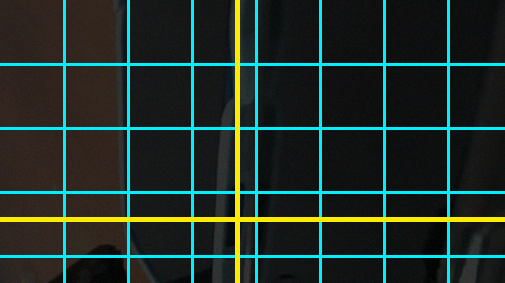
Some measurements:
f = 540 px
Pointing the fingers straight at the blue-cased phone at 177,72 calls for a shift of 2.8 centimetres to the left and 0.8 centimetres up.
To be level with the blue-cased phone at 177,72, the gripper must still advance 6.1 centimetres.
